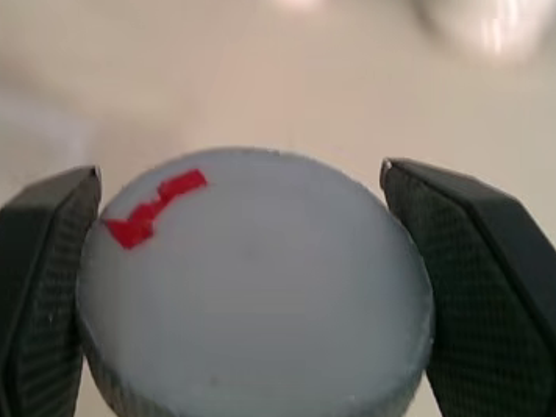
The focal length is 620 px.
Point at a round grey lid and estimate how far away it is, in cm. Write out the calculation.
Location: (255, 299)
Edges: (80, 313), (431, 313)
Size in the image = 431 - 80 = 351 px
True size ≈ 4.4 cm
Depth = focal length × true size / size in the image = 620 × 4.4 / 351 = 7.8 cm
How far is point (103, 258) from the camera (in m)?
0.084
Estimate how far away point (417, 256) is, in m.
0.084
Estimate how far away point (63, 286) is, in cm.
7.9
